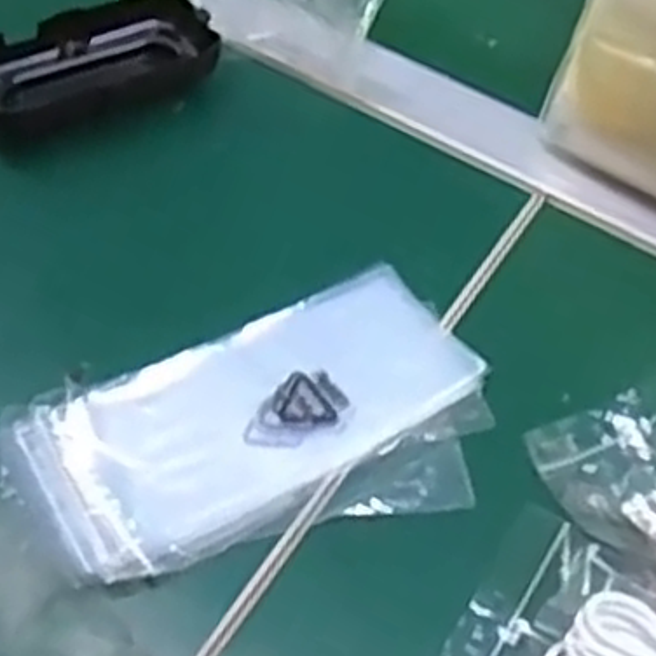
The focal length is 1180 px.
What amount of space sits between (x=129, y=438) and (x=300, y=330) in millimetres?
80

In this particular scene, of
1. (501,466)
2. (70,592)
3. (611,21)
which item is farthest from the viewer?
(611,21)

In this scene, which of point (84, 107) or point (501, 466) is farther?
point (84, 107)

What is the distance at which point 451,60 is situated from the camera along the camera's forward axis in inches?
25.50

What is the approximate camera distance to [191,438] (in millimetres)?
425

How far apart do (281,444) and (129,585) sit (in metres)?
0.07

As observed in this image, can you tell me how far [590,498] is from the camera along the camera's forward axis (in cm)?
42.3

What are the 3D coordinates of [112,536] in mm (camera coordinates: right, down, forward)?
(-72, 69, 395)

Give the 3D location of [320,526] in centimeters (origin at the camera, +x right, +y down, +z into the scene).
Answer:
(-0.3, 6.7, 40.8)

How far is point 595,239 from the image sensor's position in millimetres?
501

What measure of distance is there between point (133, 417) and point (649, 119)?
0.24 metres

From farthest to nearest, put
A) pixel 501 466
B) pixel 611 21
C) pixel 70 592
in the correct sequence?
pixel 611 21 > pixel 501 466 > pixel 70 592

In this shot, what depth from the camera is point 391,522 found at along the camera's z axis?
41.1 cm

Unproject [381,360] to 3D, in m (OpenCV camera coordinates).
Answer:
(0.020, 0.012, 0.450)

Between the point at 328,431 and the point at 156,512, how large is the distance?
0.07m

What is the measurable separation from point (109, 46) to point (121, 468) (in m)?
0.21

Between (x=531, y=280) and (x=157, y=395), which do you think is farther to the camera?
(x=531, y=280)

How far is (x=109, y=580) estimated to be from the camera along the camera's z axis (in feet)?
1.26

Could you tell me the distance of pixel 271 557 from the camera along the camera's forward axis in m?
0.40

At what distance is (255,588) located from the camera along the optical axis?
396 millimetres

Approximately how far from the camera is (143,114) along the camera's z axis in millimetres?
514

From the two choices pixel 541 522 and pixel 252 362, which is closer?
pixel 541 522

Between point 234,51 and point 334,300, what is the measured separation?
0.442 feet
